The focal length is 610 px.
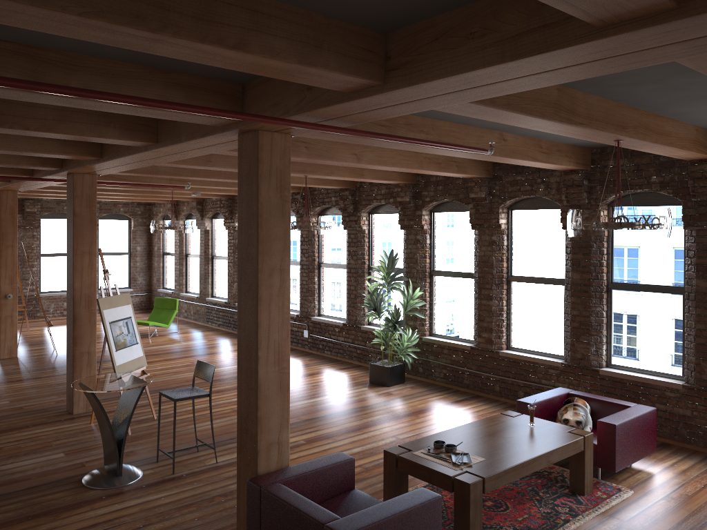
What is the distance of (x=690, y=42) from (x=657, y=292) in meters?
5.43

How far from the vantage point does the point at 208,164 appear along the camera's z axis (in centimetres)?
737

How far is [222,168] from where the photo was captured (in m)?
7.50

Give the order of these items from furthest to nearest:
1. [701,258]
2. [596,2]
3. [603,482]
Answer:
[701,258], [603,482], [596,2]

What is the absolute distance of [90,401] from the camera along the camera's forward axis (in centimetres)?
575

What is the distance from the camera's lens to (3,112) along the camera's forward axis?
4.65 metres

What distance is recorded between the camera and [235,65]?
2.87m

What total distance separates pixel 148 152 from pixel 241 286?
1.96m

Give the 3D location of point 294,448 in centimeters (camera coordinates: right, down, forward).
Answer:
(-64, 229, 660)

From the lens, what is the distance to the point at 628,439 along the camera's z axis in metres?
5.75

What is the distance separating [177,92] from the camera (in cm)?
402

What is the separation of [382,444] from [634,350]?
322cm

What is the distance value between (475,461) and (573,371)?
3.46 m

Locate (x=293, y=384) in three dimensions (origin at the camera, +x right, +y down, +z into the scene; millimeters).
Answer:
(-921, 2272, 9429)

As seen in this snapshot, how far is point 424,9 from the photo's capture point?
9.40ft

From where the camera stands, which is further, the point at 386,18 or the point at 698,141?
the point at 698,141

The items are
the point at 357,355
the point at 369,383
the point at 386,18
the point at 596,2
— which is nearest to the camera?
the point at 596,2

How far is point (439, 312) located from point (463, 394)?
137cm

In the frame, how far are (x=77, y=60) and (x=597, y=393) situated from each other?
264 inches

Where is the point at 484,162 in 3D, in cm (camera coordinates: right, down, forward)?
(182, -103, 849)

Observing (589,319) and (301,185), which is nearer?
(589,319)

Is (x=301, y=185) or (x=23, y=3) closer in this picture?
(x=23, y=3)

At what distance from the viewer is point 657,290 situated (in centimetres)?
710
